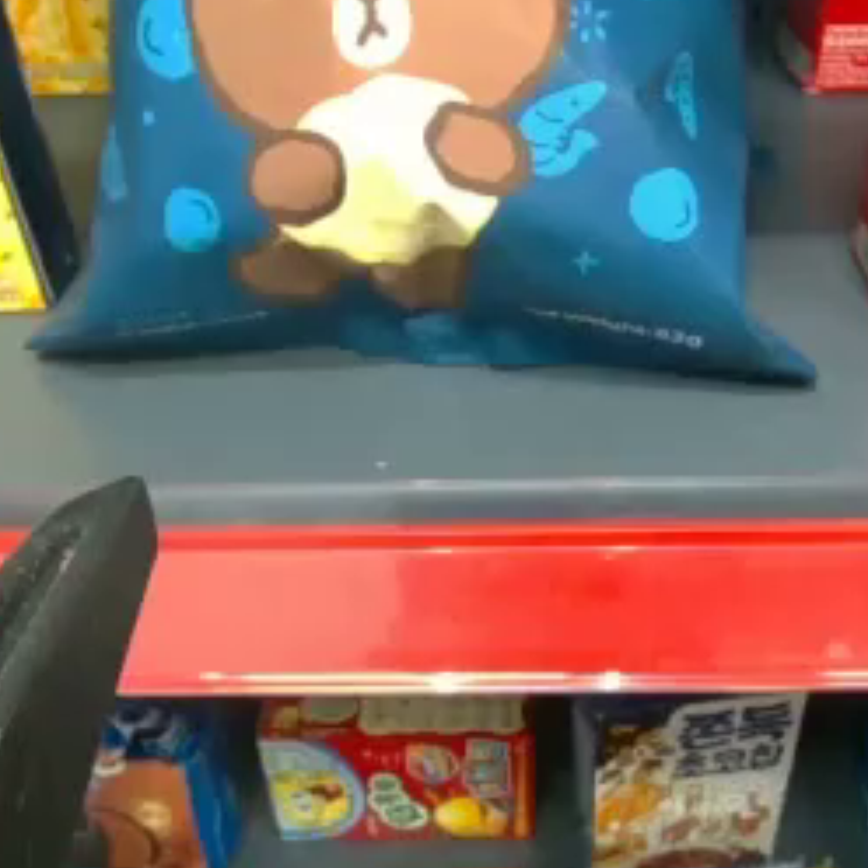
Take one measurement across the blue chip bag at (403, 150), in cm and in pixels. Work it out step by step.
Actual size ≈ 14.9 cm
Edges: (110, 140), (747, 162)
Apparent size = √((747 − 110)² + (162 − 140)²) = 637 px
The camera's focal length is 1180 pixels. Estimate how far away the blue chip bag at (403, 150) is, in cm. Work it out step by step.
Depth = focal length × actual size / apparent size = 1180 × 14.9 / 637 = 27.6 cm
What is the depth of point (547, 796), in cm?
62.8
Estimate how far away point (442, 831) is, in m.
0.613
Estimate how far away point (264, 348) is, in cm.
30.7
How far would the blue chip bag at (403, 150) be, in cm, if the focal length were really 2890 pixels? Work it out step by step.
Depth = focal length × actual size / apparent size = 2890 × 14.9 / 637 = 67.6 cm
